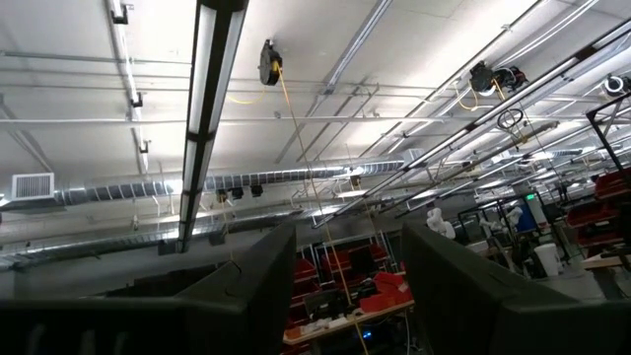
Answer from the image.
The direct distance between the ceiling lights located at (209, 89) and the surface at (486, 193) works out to 4.8 m.
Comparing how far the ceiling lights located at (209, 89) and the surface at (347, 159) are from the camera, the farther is the surface at (347, 159).
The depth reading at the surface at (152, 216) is 4.4 m.
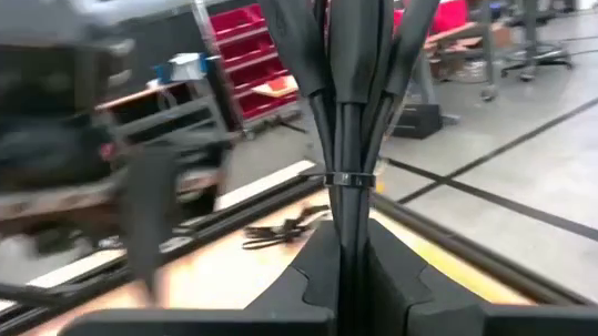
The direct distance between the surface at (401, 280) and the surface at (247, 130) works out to 4.2 m.
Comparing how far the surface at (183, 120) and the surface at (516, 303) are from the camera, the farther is the surface at (183, 120).
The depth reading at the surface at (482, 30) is 3.2 m.
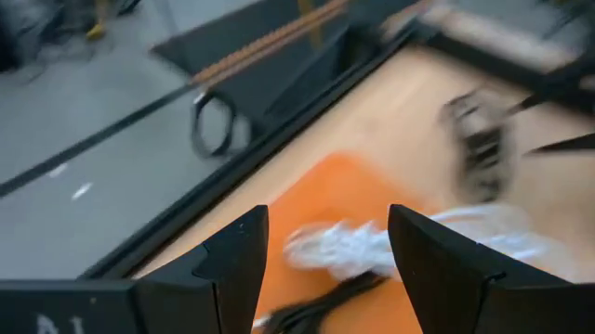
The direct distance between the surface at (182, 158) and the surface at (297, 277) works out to 1.2 m.
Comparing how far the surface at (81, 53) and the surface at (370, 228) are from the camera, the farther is the surface at (81, 53).
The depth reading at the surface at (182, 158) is 1.4 m.
